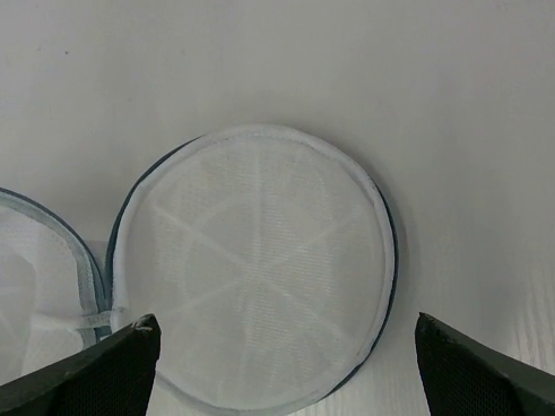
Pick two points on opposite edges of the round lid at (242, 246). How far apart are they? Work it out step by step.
Real size: about 16.1 cm
Edge pixels: (178, 151), (337, 385)
Size in the image = sqrt((337 - 178)^2 + (385 - 151)^2) = 283 px
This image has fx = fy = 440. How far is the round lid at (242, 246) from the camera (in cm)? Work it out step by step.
Depth = focal length * real size / size in the image = 440 * 16.1 / 283 = 25.0 cm
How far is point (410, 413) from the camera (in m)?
0.228
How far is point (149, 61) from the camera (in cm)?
29.8
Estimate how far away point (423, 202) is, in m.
0.230
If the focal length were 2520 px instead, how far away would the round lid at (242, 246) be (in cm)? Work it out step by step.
Depth = focal length * real size / size in the image = 2520 * 16.1 / 283 = 143.4 cm
